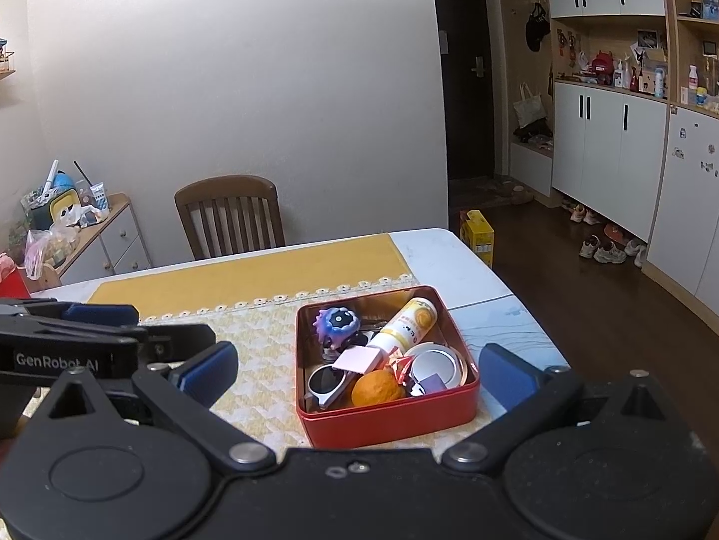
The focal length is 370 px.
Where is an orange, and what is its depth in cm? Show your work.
Pixel: (376, 388)
Opposite edges: (351, 393), (397, 382)
Apparent size = √((397 - 351)² + (393 - 382)²) = 47 px
Actual size ≈ 4.6 cm
Distance from the camera = focal length · actual size / apparent size = 370 · 4.6 / 47 = 36.2 cm
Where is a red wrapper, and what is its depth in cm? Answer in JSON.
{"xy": [401, 364], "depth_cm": 35.9}
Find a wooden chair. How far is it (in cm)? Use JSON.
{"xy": [231, 216], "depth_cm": 131.7}
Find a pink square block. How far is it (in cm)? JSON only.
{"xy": [358, 360], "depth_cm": 39.2}
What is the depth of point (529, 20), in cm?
236.3
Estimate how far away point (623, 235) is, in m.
1.872
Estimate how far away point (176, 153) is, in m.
1.210
